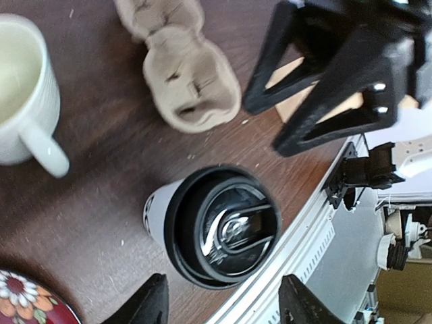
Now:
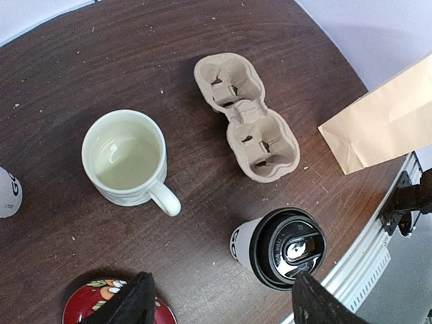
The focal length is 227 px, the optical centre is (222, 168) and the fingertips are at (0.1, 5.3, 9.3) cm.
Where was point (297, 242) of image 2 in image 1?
[237, 219]
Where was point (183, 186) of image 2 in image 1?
[80, 135]
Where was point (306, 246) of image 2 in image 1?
[250, 225]
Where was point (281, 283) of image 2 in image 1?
[211, 279]
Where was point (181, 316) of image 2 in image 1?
[88, 313]
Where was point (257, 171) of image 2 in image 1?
[182, 119]
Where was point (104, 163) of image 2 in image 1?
out of view
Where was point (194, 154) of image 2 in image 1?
[100, 93]
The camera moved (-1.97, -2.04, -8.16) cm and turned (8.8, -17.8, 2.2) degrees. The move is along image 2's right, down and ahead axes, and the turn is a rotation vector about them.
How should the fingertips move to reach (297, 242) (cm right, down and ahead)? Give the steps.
In image 1: (237, 219)
Lens distortion: too large to triangulate
Estimated depth ~ 20.8 cm
Right of the camera ~ 7.4 cm
Down from the camera ~ 7.3 cm
From the fingertips = (right, down, depth) - fingertips = (7.4, 7.3, 20.8) - (0.1, 5.3, 9.3) = (7.3, 2.0, 11.5) cm
Is that point where the fingertips would close? no
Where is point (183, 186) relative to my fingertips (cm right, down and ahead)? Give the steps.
In image 1: (80, 135)
Lens distortion: too large to triangulate
Estimated depth ~ 31.0 cm
Right of the camera = (x - centre x) * depth / focal length = (183 - 222) * 31.0 / 227 = -5.3 cm
Down from the camera = (y - centre y) * depth / focal length = (186 - 168) * 31.0 / 227 = 2.5 cm
From the fingertips = (right, down, depth) - fingertips = (-5.3, 2.5, 31.0) - (0.1, 5.3, 9.3) = (-5.4, -2.8, 21.7) cm
Is that point where the fingertips would close? no
